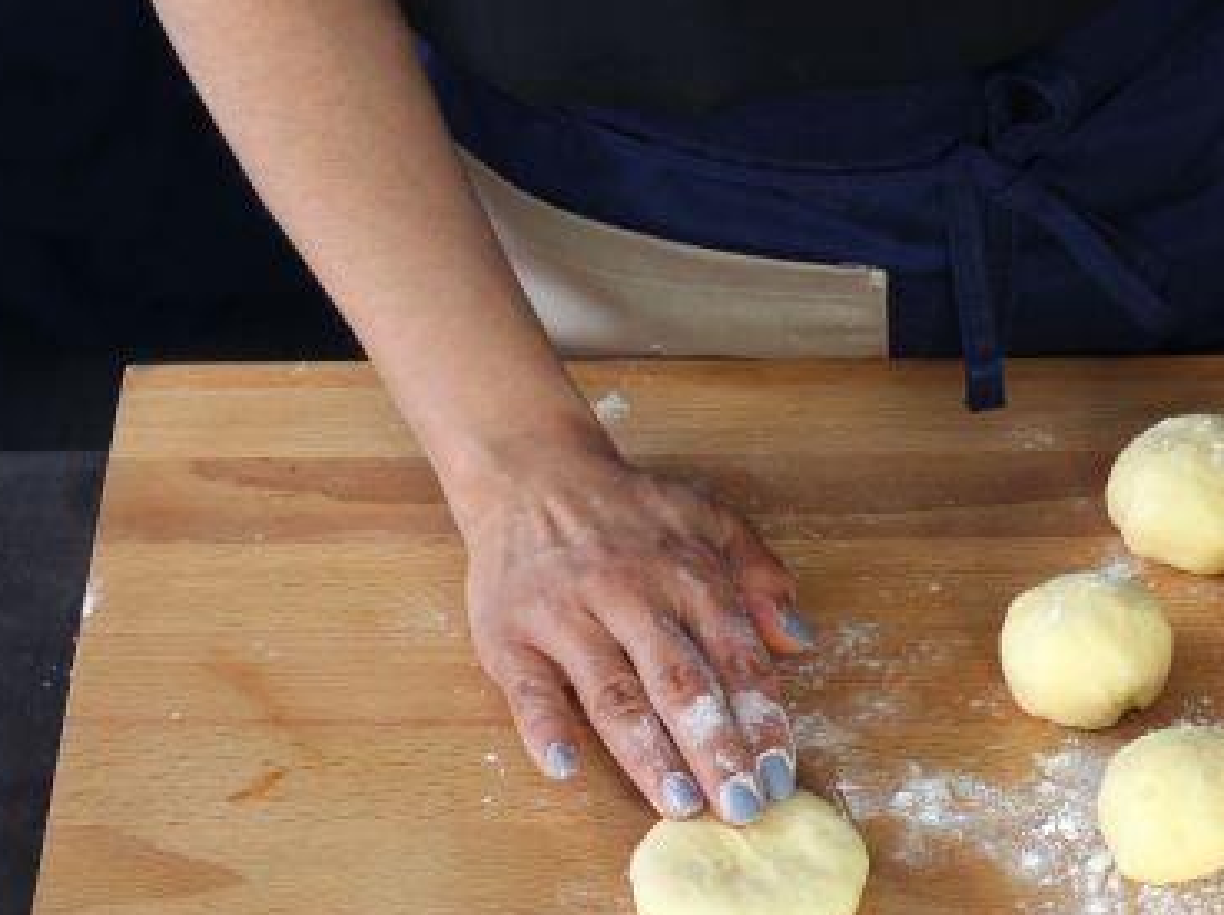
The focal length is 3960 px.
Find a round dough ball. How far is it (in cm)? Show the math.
Position in the image: (751, 880)
Edge pixels: (635, 893), (867, 866)
Apparent span = √((867 - 635)² + (893 - 866)²) = 234 px
True span ≈ 9.0 cm
Distance = focal length · true span / apparent span = 3960 · 9.0 / 234 = 152.3 cm
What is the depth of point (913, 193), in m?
1.730
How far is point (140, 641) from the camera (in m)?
1.648
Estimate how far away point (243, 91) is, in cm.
164.9
